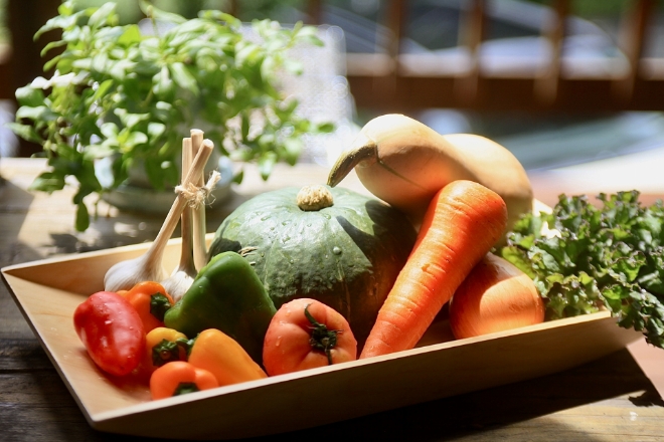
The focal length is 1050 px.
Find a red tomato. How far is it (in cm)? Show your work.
Location: (307, 338)
Opposite edges: (263, 346), (350, 330)
Apparent size = sqrt((350 - 263)**2 + (346 - 330)**2) = 88 px
Real size ~ 7.1 cm
Distance from the camera = focal length * real size / apparent size = 1050 * 7.1 / 88 = 84.7 cm
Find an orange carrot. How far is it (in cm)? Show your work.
Location: (437, 262)
Opposite edges: (368, 357), (487, 188)
Apparent size = sqrt((487 - 368)**2 + (357 - 188)**2) = 207 px
Real size ~ 18.5 cm
Distance from the camera = focal length * real size / apparent size = 1050 * 18.5 / 207 = 93.8 cm
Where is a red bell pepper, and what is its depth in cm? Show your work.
Location: (111, 332)
Opposite edges: (92, 294), (131, 371)
Apparent size = sqrt((131 - 92)**2 + (371 - 294)**2) = 86 px
Real size ~ 6.9 cm
Distance from the camera = focal length * real size / apparent size = 1050 * 6.9 / 86 = 84.2 cm
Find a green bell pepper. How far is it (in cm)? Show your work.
Location: (225, 303)
Opposite edges: (184, 293), (273, 315)
Apparent size = sqrt((273 - 184)**2 + (315 - 293)**2) = 92 px
Real size ~ 7.6 cm
Distance from the camera = focal length * real size / apparent size = 1050 * 7.6 / 92 = 86.7 cm
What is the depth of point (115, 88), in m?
1.10
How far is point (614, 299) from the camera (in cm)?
88.6
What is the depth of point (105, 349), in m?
0.84
